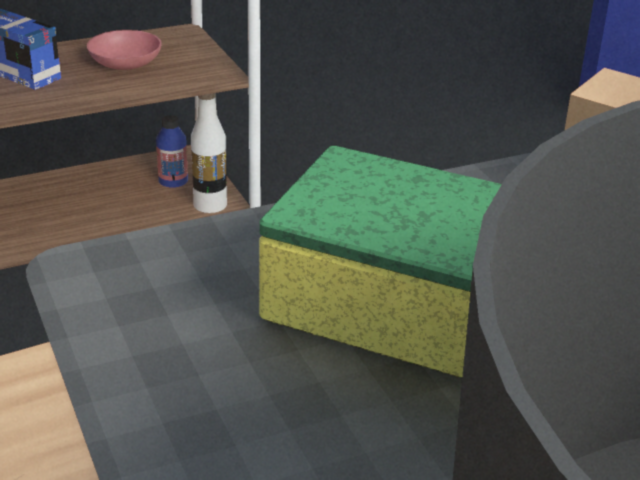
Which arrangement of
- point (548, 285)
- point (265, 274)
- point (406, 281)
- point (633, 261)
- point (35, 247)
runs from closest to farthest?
point (548, 285)
point (633, 261)
point (406, 281)
point (265, 274)
point (35, 247)

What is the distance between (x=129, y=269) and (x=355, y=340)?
9.3 centimetres

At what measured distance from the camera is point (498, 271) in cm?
22.1

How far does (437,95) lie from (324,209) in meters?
2.061

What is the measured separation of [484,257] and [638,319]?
4.42 inches

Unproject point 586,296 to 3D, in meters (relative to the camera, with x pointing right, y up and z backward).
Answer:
(0.068, -0.014, -0.275)

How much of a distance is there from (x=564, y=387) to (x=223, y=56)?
5.406 ft

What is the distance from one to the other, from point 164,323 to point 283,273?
0.046m

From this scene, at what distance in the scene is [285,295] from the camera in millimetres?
357

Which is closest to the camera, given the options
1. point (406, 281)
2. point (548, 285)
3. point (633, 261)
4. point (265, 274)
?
point (548, 285)

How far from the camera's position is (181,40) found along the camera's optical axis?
193.4 centimetres

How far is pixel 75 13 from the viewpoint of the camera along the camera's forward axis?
2.726 metres

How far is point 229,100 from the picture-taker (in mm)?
2324

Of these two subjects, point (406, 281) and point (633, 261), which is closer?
point (633, 261)

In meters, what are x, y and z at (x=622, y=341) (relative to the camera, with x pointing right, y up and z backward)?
(0.083, -0.028, -0.293)

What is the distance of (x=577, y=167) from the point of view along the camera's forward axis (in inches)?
9.68

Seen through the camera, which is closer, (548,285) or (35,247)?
(548,285)

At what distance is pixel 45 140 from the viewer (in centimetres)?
214.6

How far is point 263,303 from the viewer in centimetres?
36.2

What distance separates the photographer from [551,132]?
7.342 ft

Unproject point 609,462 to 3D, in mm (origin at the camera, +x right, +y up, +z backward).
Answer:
(83, -64, -310)

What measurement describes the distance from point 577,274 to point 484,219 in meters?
0.069

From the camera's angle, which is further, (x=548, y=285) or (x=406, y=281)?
(x=406, y=281)
